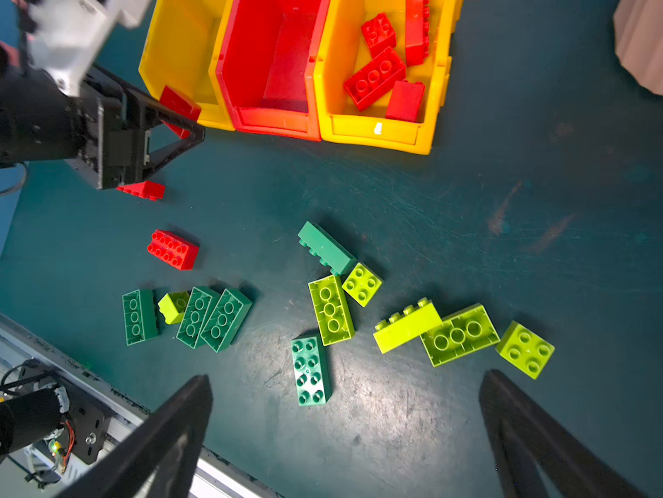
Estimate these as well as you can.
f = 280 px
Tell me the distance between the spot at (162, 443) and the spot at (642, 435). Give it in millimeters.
Straight-line distance, the spot at (162, 443) to the spot at (642, 435): 357 mm.

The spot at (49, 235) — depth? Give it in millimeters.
The distance from the camera to the spot at (49, 235) is 485 mm.

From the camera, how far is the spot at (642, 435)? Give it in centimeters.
The estimated depth of the spot at (642, 435) from the camera is 23.5 cm.

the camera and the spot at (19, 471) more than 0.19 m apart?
yes

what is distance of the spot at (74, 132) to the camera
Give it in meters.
The estimated depth of the spot at (74, 132) from the camera is 0.192 m.

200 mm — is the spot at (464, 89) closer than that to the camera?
no

